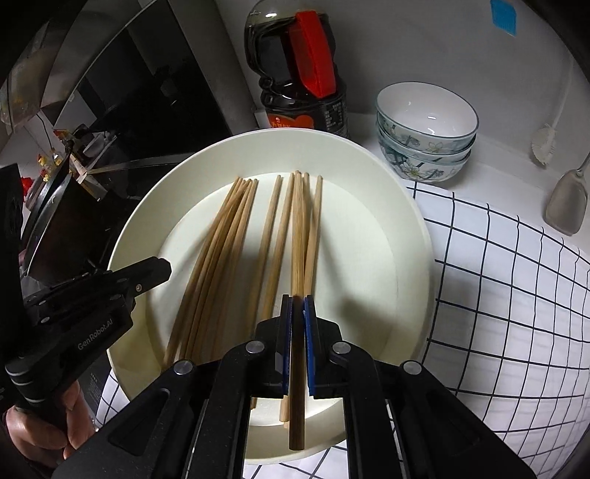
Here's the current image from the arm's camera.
more distant: the cream bowl near (413,236) or the dark sauce bottle near (302,74) ... The dark sauce bottle.
front-most of the point at (313,342), the chopstick near (297,236) ... The point at (313,342).
closer: the point at (372,329) or the point at (178,256) ... The point at (372,329).
dist the point at (136,315) to the dark sauce bottle near (302,74) ... 12 in.
estimated depth of the point at (312,276) ... 7 in.
the point at (326,253) depth value ... 8 in.
est. distance the chopstick near (297,236) to the cream bowl near (413,236) ... 4 in.
